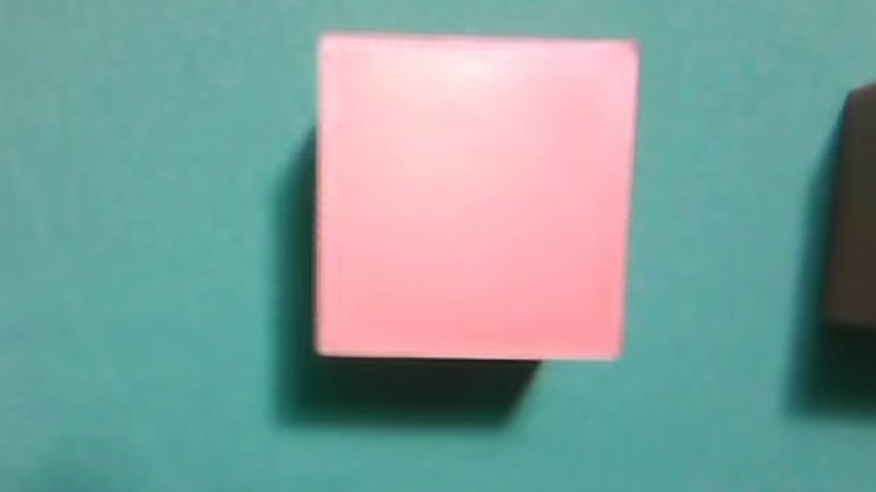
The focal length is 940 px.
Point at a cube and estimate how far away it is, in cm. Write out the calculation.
Pixel: (475, 158)
Edge pixels: (471, 357), (479, 36)
Size in the image = sqrt((479 - 471)**2 + (357 - 36)**2) = 321 px
True size ~ 3.1 cm
Distance = focal length * true size / size in the image = 940 * 3.1 / 321 = 9.1 cm
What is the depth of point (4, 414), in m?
0.12
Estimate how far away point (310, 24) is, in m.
0.12
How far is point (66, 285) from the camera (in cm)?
12.2
